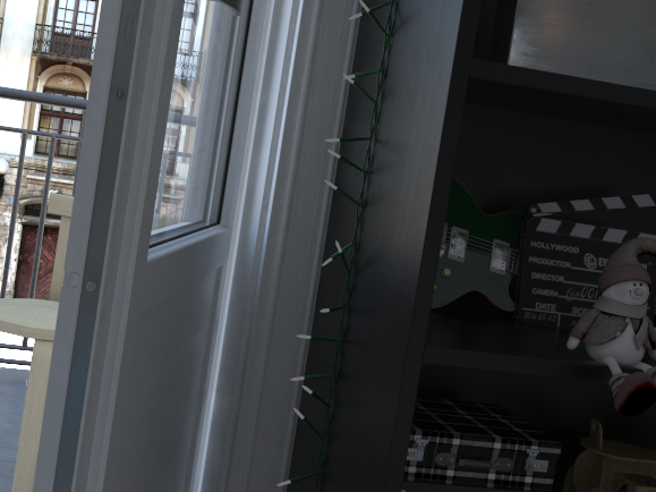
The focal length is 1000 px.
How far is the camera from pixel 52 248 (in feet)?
76.0

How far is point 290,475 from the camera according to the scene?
1400mm

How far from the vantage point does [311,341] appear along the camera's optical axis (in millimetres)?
1387

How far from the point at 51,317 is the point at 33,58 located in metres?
21.4

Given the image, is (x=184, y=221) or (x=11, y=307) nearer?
(x=184, y=221)

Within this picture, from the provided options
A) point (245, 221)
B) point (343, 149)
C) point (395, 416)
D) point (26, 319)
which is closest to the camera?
point (395, 416)

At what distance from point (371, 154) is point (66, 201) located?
5.31 feet

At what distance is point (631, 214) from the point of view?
1.50 meters

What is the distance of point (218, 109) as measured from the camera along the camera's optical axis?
130 cm

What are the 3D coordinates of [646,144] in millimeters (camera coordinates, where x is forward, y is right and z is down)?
(1493, 456, -147)

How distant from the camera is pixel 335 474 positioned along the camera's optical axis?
4.02 ft

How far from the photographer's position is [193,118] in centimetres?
115

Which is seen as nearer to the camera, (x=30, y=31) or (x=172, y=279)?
(x=172, y=279)

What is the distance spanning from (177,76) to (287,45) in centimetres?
38

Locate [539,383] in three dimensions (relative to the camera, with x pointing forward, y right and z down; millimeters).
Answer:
(1494, 303, 197)

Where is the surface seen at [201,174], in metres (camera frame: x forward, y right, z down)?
(1.26, -0.16, -0.09)

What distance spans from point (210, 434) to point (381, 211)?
533 millimetres

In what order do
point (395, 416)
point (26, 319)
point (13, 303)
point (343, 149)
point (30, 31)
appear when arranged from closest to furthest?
1. point (395, 416)
2. point (343, 149)
3. point (26, 319)
4. point (13, 303)
5. point (30, 31)

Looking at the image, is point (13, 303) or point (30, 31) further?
point (30, 31)

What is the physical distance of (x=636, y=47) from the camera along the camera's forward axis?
3.71 ft

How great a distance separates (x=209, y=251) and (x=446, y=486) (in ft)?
1.37

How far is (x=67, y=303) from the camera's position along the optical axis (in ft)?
3.12

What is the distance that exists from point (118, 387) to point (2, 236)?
75.2 feet
